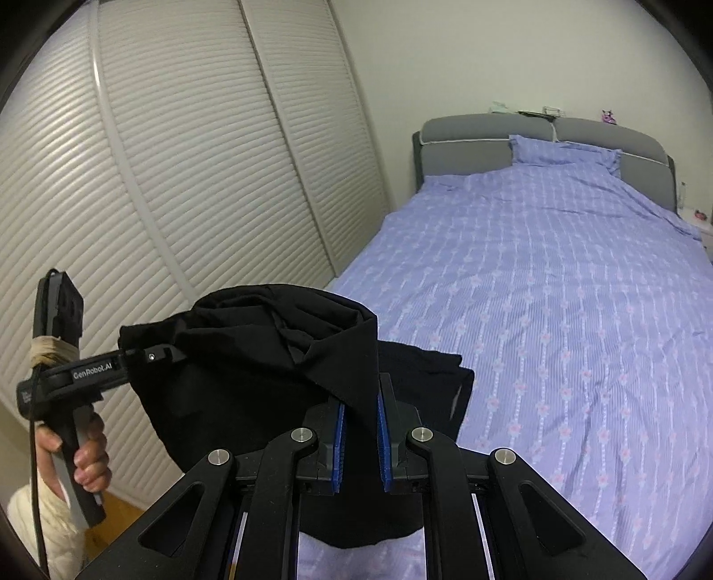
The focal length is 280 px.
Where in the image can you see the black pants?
(250, 357)

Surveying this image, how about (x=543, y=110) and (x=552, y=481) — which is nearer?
(x=552, y=481)

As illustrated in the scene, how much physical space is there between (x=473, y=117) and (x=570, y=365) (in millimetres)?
1670

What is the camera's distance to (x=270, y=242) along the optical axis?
130.8 cm

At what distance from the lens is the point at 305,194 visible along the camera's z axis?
1453 mm

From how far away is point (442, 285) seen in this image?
71.9 centimetres

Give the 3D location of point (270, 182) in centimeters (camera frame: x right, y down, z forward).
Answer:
(-45.2, -63.0, 123.5)

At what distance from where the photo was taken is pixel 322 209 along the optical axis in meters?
1.587

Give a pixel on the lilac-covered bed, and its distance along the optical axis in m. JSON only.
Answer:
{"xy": [556, 312], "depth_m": 0.522}

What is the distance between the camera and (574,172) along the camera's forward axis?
3.066 ft

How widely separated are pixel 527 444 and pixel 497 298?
368 mm

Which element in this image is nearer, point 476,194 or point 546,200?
point 546,200

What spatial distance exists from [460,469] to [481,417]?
43.6 centimetres

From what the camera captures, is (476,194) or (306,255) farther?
(306,255)

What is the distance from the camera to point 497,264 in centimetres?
72.2

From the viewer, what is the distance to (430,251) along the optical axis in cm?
87.4

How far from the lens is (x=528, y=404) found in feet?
1.321

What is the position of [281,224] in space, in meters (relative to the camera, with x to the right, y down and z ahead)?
(-0.408, -0.432, 1.346)

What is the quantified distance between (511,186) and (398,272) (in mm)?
793
